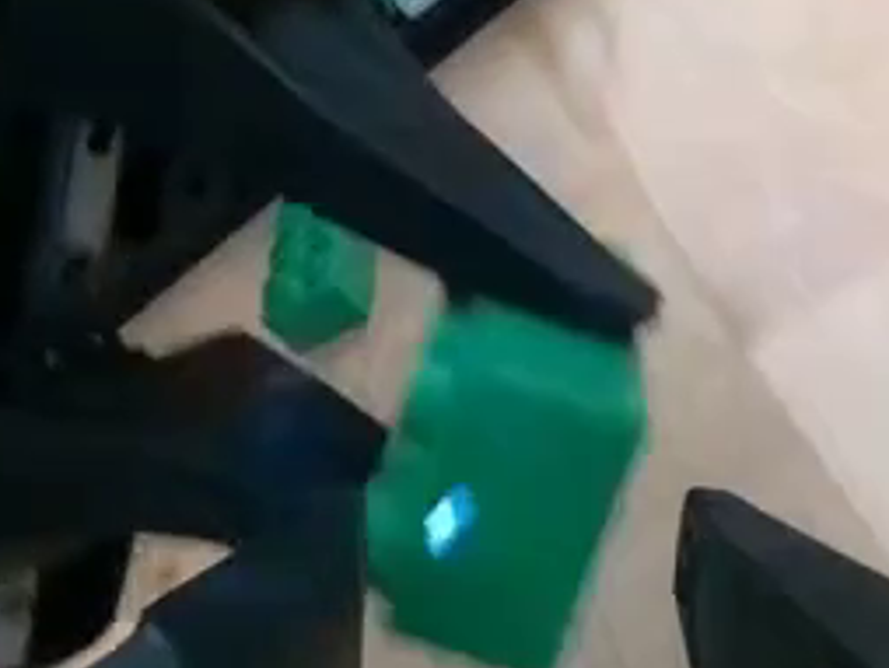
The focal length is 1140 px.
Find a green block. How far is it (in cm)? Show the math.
Pixel: (512, 449)
Edge pixels: (437, 642), (557, 329)
Size in pixels = √((557 - 437)² + (642 - 329)²) = 335 px
Actual size ≈ 3.5 cm
Depth = focal length · actual size / size in pixels = 1140 · 3.5 / 335 = 11.9 cm
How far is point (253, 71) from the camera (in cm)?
12.8
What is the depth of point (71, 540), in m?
0.15
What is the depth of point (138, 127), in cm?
13.3
